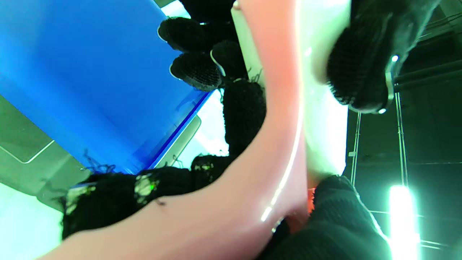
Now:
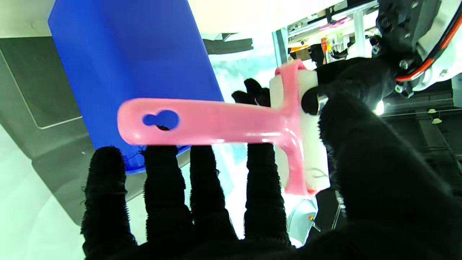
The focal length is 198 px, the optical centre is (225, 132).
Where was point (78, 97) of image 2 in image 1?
[35, 123]
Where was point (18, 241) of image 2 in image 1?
out of view
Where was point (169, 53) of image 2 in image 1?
[102, 30]
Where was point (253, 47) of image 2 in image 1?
out of view
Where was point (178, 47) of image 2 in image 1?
[110, 16]
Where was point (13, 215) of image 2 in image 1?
[47, 250]
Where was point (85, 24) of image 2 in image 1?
out of view
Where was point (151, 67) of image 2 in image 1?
[85, 59]
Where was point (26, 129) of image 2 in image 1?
[12, 170]
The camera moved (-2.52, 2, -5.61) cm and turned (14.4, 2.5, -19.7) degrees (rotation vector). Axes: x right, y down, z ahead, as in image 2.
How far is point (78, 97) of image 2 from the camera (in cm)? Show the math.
In image 1: (35, 123)
Lens distortion: small
Corrected for the turn = (35, 123) rotated by (-14.4, -2.5, 19.7) degrees = (28, 106)
Shift in x = 28 - 78 = -50 px
Pixels from centre = 28 - 225 = -197 px
Depth = (focal length · move right - pixels from centre · move ahead) / shift = (198 · (-2.52) - (-197) · (-5.61)) / (-50) = (-498.96 - 1105.17) / (-50) = -1604.13 / (-50) = 32.1 cm
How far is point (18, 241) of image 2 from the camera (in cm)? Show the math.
In image 1: out of view, so can't triangulate
Depth ≈ 33.4 cm
